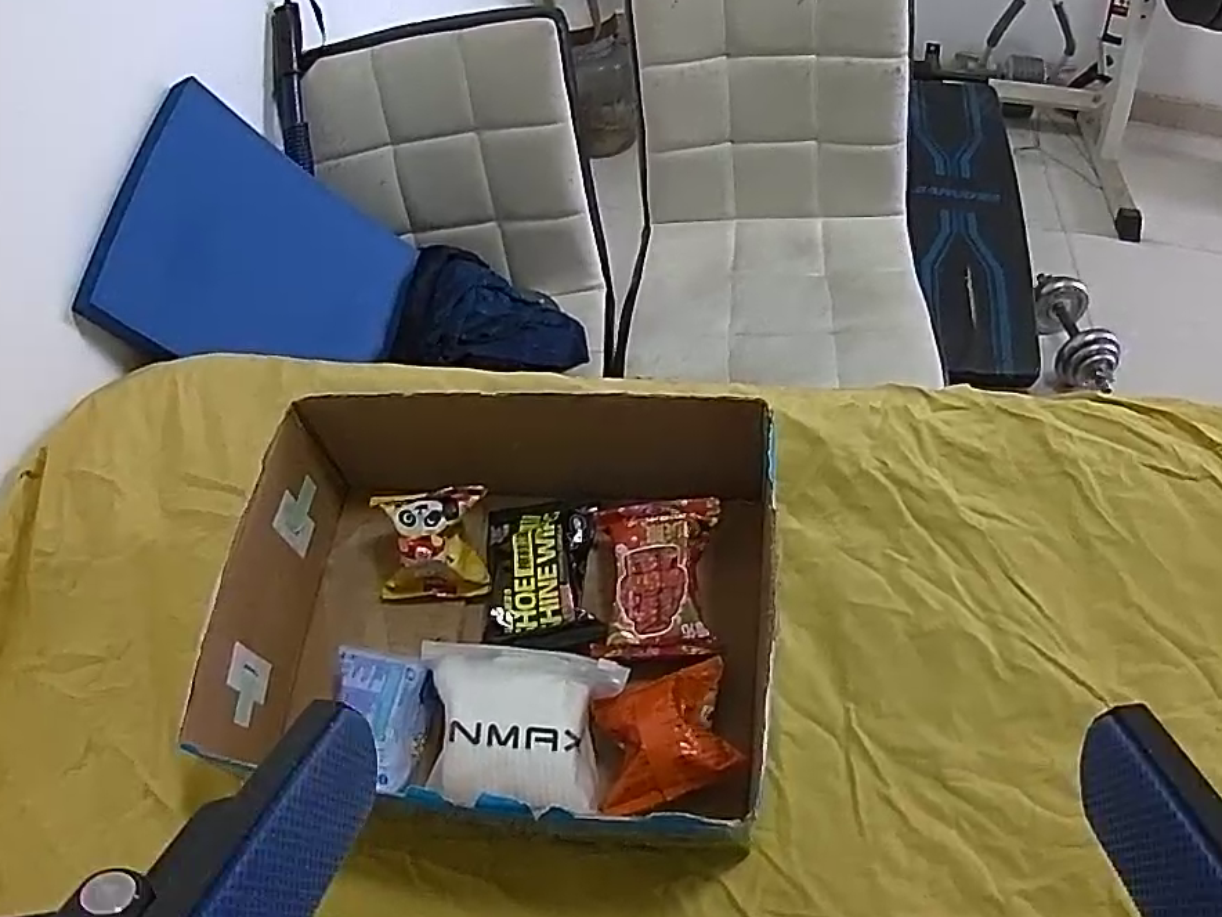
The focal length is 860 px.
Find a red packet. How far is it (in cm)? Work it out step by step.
Pixel: (657, 580)
Endpoints: (656, 501), (664, 656)
Span in the image = √((664 − 656)² + (656 − 501)²) = 155 px
True span ≈ 10.2 cm
Distance from the camera = focal length × true span ÷ span in the image = 860 × 10.2 ÷ 155 = 56.6 cm
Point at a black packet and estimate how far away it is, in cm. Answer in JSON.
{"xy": [539, 587], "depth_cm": 54.6}
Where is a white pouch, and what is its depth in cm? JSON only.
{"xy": [512, 739], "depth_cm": 44.9}
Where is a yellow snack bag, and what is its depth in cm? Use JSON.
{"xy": [431, 545], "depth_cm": 53.3}
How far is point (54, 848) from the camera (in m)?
0.442
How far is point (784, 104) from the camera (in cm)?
112.8
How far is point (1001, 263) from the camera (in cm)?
158.2
